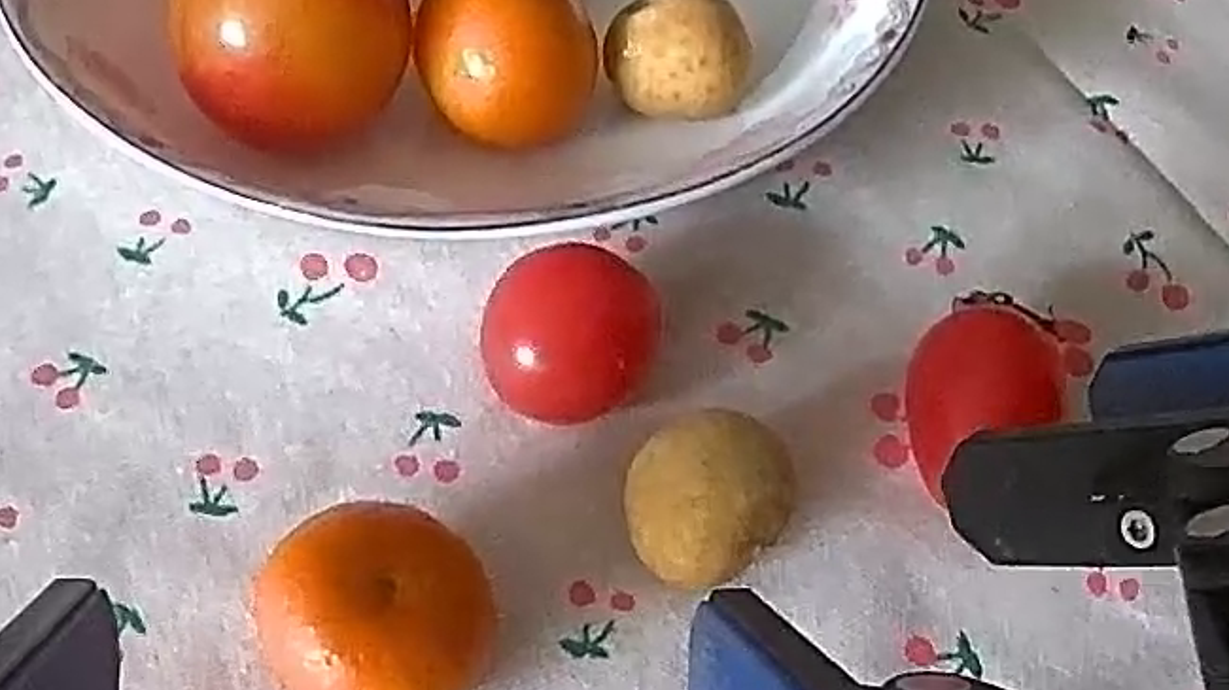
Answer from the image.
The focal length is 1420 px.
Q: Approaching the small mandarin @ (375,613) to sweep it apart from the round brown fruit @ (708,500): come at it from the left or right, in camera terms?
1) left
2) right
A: 2
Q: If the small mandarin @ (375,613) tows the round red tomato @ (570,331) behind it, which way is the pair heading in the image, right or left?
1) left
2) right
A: 1
